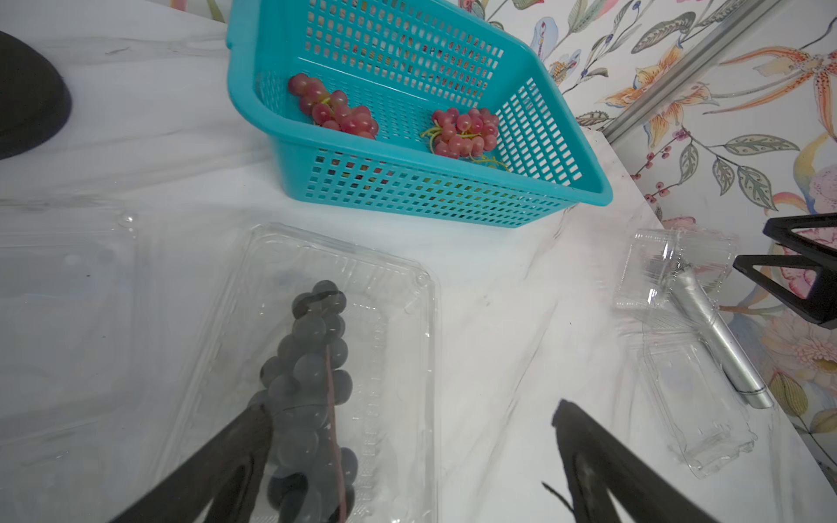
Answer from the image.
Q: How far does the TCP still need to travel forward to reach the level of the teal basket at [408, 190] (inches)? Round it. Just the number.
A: 7
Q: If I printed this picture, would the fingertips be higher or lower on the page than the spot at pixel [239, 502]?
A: higher
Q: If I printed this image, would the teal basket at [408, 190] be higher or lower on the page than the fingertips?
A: higher
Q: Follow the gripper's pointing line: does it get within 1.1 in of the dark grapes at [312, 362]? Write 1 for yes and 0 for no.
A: 0
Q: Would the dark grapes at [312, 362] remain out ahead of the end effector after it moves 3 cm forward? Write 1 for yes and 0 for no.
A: 1
